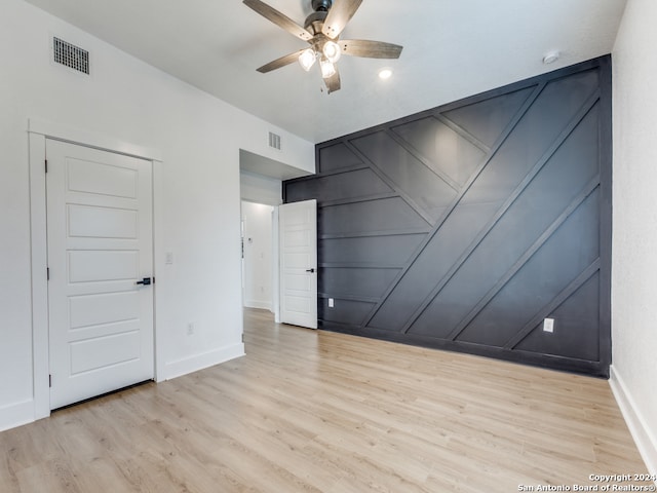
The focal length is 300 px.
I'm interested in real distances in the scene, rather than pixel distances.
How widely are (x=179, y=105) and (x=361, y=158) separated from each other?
2.44 metres

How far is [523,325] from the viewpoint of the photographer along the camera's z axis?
126 inches

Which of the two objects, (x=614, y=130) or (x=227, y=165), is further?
(x=227, y=165)

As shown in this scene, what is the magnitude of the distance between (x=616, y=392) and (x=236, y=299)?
3.68 metres

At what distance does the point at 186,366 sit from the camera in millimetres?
3088

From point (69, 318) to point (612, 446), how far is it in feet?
12.7

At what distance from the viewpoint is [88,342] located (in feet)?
8.18

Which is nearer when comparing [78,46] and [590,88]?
[78,46]

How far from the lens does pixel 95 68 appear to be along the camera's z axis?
8.35ft

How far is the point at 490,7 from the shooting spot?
7.24 feet

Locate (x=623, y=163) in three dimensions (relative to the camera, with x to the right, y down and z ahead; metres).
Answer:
(2.36, -0.66, 2.42)

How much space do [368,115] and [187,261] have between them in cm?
286

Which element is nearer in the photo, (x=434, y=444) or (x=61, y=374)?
(x=434, y=444)

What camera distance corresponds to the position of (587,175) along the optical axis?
2904 mm

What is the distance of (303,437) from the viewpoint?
78.3 inches

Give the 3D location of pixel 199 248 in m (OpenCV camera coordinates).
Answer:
(-1.40, 0.02, 3.27)

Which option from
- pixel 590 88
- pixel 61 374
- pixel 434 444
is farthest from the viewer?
pixel 590 88

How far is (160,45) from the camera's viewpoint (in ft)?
8.55

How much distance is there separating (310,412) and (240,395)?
677mm

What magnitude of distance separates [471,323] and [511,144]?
2.05 metres

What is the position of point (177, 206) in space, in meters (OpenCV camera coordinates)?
(-1.55, -0.40, 3.09)

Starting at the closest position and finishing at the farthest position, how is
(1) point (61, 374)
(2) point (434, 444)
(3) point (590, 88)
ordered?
(2) point (434, 444)
(1) point (61, 374)
(3) point (590, 88)

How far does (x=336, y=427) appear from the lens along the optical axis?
2.09 metres
